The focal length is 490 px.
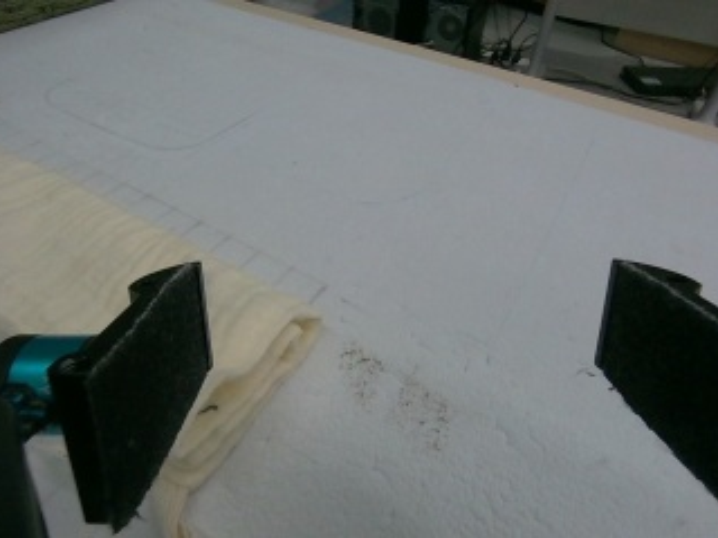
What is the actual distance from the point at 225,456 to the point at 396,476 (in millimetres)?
57

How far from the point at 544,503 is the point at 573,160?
22.0 cm

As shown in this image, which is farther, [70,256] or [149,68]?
[149,68]

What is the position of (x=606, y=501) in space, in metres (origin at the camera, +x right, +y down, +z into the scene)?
(0.081, 0.076, 0.159)

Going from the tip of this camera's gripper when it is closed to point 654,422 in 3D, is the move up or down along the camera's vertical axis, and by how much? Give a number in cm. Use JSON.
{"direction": "down", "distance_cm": 2.0}

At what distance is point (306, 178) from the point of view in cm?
27.9

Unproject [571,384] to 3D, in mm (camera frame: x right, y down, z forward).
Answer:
(82, 45, 190)

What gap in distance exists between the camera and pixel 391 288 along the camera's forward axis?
0.222 meters

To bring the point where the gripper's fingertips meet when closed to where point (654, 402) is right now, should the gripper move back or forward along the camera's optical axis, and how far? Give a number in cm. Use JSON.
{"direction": "back", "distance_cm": 2.8}

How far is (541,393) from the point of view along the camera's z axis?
0.612ft

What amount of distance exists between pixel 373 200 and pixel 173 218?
105 mm

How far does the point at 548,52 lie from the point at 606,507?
7.850 feet

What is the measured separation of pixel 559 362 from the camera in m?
0.197

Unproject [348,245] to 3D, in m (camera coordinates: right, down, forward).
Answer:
(-0.005, -0.012, 0.241)

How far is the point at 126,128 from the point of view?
310mm

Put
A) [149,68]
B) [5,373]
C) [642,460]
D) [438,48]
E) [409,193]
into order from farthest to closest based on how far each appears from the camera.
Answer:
[438,48], [149,68], [409,193], [642,460], [5,373]

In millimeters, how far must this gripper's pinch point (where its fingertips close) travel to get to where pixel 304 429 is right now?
82

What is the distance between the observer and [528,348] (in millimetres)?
201

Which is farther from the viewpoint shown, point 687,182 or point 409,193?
point 687,182

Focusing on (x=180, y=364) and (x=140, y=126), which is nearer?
(x=180, y=364)

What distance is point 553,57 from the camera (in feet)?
6.995

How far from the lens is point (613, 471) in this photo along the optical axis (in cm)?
16.6

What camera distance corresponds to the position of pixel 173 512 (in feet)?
0.490

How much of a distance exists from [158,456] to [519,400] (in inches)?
5.60

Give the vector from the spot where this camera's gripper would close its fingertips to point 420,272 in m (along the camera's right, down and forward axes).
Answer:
(0.022, -0.005, 0.117)

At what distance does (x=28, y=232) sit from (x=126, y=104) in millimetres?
163

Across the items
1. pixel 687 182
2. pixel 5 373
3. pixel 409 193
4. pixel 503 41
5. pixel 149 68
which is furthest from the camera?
pixel 503 41
